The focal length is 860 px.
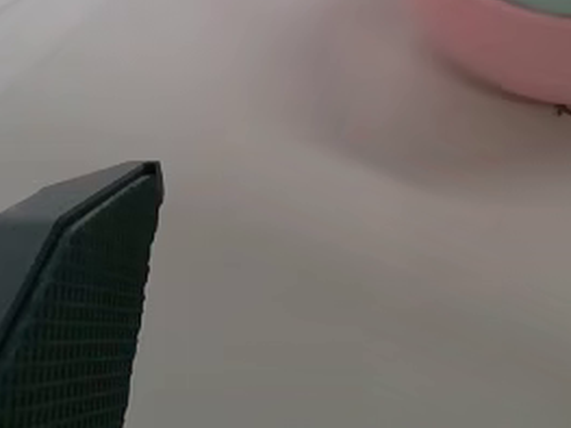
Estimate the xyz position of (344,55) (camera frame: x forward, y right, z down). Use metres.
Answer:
(0.308, 0.022, -0.058)

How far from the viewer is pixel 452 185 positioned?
261 mm

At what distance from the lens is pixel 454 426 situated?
0.682 feet

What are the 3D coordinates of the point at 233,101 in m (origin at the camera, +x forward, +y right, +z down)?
(0.296, -0.018, -0.039)

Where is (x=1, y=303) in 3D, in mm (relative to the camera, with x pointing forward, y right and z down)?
(69, -22, 7)

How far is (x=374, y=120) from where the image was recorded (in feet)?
0.929

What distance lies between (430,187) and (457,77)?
0.055 m

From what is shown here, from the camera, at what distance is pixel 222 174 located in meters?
0.273

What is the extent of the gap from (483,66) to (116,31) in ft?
0.473

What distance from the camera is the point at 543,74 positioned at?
0.253 meters

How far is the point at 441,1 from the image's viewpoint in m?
0.251

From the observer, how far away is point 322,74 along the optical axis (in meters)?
0.301

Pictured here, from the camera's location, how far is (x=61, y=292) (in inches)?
2.92

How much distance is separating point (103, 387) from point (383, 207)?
0.180 metres

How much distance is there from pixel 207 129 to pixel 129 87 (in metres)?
0.038

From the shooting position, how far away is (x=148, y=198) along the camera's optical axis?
9.9 cm
